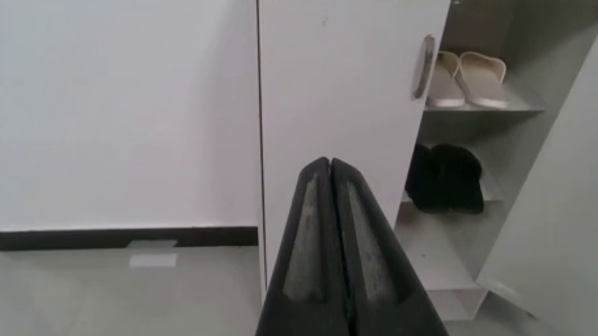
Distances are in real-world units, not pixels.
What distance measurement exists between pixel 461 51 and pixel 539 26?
0.449 ft

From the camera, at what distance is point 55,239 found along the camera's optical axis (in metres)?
0.998

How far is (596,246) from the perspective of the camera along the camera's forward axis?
2.225 ft

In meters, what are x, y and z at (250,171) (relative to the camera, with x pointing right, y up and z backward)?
(-0.106, -0.010, -0.928)

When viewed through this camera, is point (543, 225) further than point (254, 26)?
Yes

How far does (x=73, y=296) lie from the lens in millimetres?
923

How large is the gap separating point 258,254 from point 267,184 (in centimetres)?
42.8

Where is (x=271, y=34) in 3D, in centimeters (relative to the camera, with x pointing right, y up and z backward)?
(-3.4, 16.1, -52.5)

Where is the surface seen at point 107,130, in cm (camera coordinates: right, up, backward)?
(-38.0, 7.5, -84.5)

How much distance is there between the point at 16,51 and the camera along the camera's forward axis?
0.739 metres

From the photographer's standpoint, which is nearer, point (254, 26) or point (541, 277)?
point (254, 26)

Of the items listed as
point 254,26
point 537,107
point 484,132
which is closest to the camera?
point 254,26

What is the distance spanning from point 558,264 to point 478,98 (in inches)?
13.48

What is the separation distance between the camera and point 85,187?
0.924 metres

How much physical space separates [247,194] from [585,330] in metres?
0.710

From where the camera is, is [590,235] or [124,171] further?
[124,171]

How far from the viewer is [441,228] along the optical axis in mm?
972

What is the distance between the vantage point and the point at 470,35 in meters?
0.824

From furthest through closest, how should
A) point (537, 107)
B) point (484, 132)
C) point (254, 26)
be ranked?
1. point (484, 132)
2. point (537, 107)
3. point (254, 26)

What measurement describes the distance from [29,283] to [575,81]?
1.124 meters

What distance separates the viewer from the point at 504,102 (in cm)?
64.9

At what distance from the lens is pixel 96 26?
2.377 ft

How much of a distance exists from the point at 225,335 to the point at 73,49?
61.8 cm
